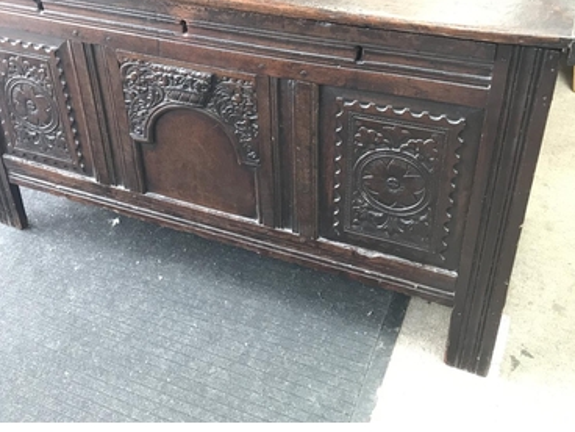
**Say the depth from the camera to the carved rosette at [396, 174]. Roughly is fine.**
It's roughly 72 inches from the lens.

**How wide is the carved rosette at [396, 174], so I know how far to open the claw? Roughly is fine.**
Roughly 9 inches.

